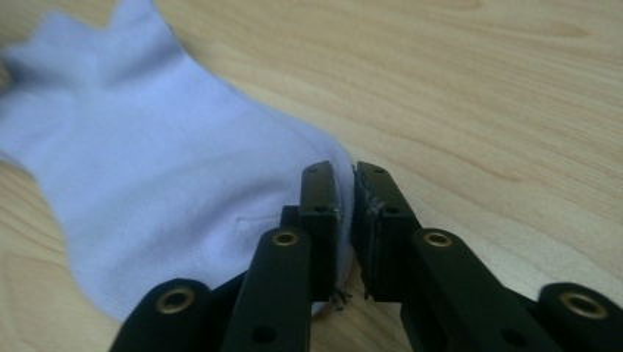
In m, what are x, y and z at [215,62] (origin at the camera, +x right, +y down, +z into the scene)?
(-0.049, -0.058, 0.162)

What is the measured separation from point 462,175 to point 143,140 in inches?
4.91

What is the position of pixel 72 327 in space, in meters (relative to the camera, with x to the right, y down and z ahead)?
(-0.080, 0.051, 0.106)

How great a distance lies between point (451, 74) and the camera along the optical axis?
5.77 inches

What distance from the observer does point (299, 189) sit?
4.05 inches

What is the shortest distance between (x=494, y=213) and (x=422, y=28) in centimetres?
10.2

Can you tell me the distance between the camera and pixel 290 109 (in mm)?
144

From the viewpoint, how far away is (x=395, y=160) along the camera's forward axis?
0.127 metres

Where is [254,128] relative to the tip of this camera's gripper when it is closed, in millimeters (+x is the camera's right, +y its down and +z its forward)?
(-30, -25, 10)

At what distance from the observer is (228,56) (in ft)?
0.535

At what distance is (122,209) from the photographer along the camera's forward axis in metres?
0.101

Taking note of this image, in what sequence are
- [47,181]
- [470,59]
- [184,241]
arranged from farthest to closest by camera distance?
[470,59]
[47,181]
[184,241]

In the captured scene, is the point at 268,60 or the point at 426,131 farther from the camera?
the point at 268,60

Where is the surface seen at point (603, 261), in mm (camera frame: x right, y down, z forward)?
(96, 28, 104)

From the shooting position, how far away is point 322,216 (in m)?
0.074

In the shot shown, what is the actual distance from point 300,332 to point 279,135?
7.9 centimetres

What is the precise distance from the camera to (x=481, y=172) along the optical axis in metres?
0.122

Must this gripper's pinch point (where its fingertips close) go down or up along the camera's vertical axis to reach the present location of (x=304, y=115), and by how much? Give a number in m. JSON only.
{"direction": "up", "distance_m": 0.033}

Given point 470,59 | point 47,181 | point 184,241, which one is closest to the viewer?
point 184,241

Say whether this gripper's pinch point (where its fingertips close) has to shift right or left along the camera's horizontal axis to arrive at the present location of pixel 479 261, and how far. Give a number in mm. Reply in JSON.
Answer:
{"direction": "right", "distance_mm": 24}

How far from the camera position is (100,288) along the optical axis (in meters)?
0.091

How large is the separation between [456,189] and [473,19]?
3.96 inches

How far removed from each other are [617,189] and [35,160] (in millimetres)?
219

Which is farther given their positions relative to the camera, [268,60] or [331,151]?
[268,60]

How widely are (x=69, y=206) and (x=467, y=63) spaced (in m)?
0.173

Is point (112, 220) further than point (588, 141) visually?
No

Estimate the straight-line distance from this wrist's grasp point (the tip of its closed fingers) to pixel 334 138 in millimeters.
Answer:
30
